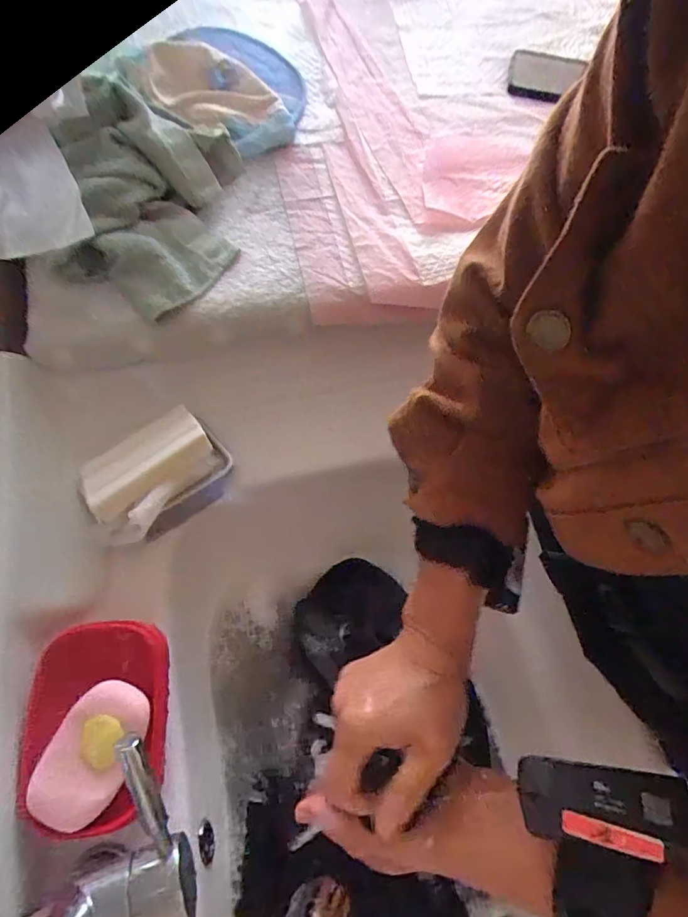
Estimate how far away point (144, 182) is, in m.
0.388
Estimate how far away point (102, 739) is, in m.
0.317
